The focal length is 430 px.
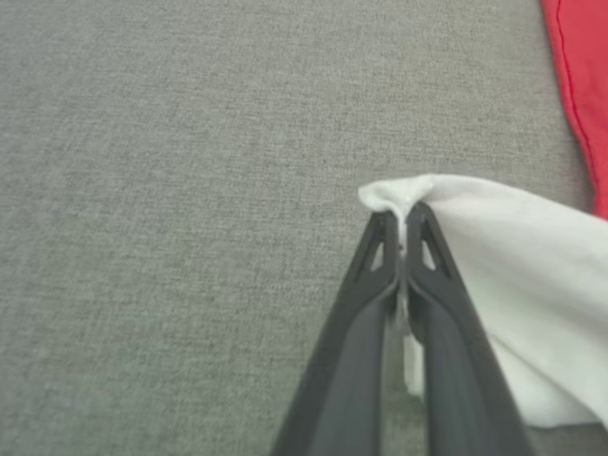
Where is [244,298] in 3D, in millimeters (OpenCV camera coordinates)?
(-17, 21, 136)

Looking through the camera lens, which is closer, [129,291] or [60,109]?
[129,291]

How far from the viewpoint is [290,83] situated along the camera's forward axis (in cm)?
18.5

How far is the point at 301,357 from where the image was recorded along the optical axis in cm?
12.6

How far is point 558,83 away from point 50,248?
0.21 metres

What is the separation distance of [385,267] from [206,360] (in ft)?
0.23

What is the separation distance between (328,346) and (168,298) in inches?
3.26

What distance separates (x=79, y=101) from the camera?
18.6 centimetres

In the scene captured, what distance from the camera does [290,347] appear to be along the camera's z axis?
12.8 cm

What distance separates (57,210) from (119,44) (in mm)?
94

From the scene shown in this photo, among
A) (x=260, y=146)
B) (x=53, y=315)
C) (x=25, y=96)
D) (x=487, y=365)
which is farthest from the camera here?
(x=25, y=96)

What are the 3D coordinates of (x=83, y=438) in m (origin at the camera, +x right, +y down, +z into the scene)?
(-0.055, 0.053, 0.122)

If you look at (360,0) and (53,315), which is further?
(360,0)

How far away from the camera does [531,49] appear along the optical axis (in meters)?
0.20

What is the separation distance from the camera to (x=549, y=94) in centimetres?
17.5

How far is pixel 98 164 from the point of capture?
0.17m

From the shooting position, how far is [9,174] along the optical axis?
6.61 inches

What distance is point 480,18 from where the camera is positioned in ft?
0.70

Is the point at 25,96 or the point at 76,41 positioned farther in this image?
the point at 76,41

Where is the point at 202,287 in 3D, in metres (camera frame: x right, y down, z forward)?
(-0.030, 0.018, 0.139)

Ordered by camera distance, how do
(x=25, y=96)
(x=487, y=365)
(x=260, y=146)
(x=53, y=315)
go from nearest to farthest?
(x=487, y=365) < (x=53, y=315) < (x=260, y=146) < (x=25, y=96)

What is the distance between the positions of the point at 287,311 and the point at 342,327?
0.06 m

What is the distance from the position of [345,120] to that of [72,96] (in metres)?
0.11
